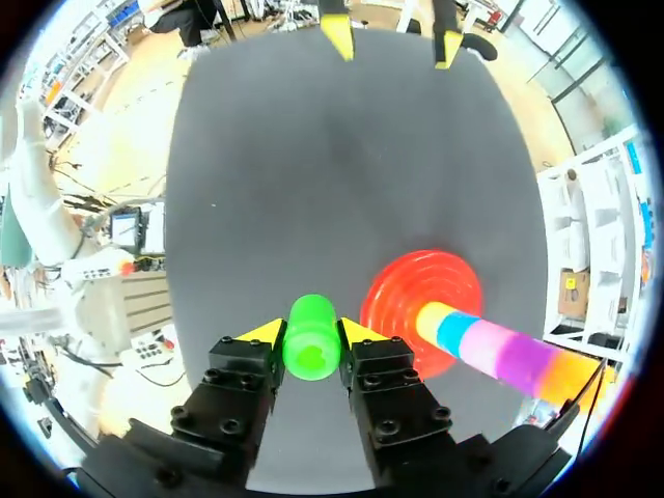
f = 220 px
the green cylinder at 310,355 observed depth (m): 0.087
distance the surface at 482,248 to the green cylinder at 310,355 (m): 0.291
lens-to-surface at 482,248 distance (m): 0.251
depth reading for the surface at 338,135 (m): 0.268
